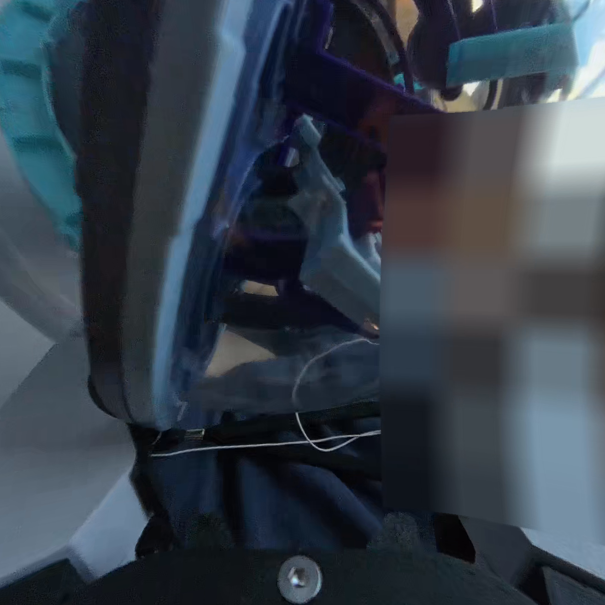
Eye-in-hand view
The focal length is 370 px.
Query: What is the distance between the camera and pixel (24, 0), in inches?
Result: Approximately 2.7 in
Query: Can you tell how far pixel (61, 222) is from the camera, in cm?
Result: Approximately 7.2 cm
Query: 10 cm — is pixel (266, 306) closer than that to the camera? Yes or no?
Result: Yes
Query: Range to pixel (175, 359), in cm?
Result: Approximately 6.9 cm
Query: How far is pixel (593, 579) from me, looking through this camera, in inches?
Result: Approximately 2.0 in
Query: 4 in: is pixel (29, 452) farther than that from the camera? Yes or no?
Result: No
